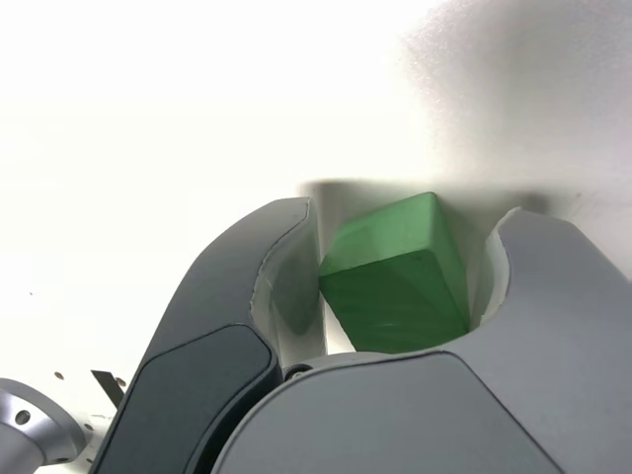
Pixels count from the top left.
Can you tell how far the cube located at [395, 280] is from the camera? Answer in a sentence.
I'd estimate 0.114 metres.

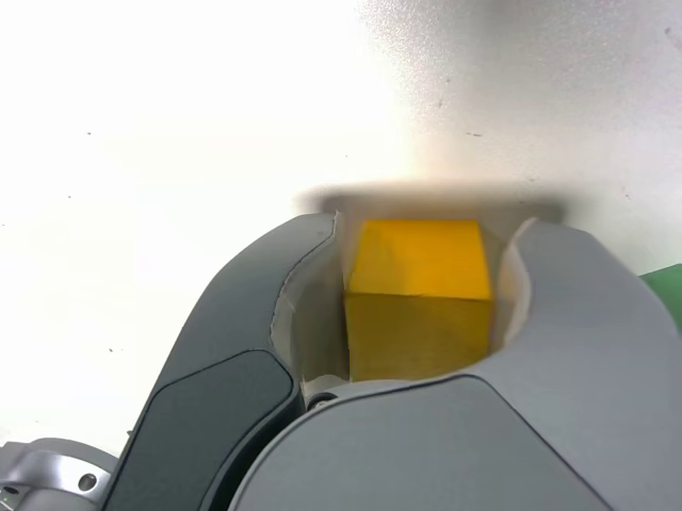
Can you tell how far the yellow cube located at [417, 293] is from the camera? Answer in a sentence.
I'd estimate 0.112 metres.

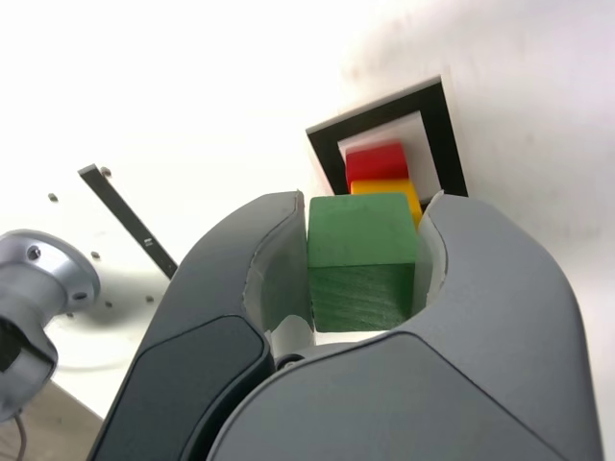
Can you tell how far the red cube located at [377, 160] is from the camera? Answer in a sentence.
I'd estimate 0.252 metres.

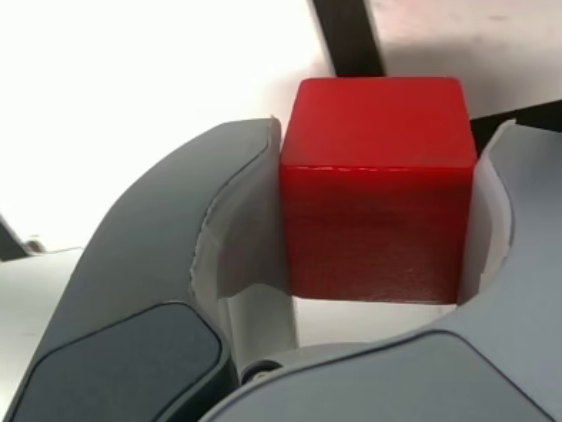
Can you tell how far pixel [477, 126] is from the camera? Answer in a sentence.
I'd estimate 0.200 metres.

